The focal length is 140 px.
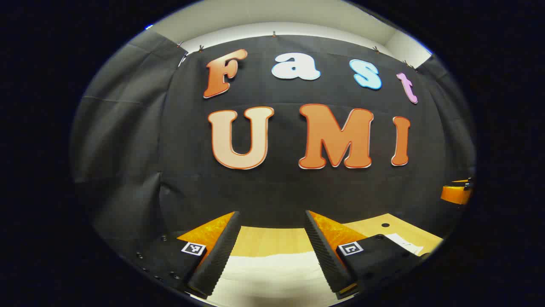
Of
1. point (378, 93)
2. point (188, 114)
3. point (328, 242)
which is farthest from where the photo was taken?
point (188, 114)

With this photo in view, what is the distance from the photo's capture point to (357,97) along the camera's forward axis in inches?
19.80

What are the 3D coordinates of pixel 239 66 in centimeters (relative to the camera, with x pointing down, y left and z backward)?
(-59.0, 18.6, -60.9)

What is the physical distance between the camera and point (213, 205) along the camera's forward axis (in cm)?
65.2

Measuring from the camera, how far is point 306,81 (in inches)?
21.79

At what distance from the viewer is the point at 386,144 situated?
48.8 cm

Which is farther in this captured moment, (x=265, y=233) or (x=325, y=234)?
(x=265, y=233)

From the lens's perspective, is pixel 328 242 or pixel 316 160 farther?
pixel 316 160

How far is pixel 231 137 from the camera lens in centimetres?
63.4

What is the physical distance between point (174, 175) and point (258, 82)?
706mm

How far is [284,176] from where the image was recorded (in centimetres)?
59.8

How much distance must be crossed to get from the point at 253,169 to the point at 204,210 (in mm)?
407

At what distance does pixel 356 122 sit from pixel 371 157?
0.19 m

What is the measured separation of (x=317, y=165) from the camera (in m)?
0.56

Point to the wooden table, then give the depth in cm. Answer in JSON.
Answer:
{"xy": [272, 240], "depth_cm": 52.0}

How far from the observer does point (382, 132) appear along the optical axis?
0.49 metres

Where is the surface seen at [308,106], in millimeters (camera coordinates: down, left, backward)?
(-249, -162, -547)

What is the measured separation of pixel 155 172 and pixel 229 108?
57.3 centimetres
